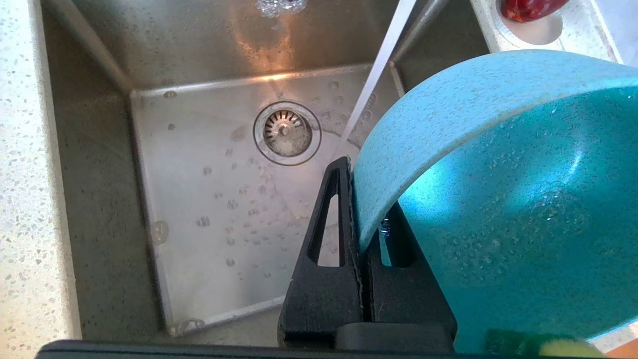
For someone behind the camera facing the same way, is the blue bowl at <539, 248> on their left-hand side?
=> no
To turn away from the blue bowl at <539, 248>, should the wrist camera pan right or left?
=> left
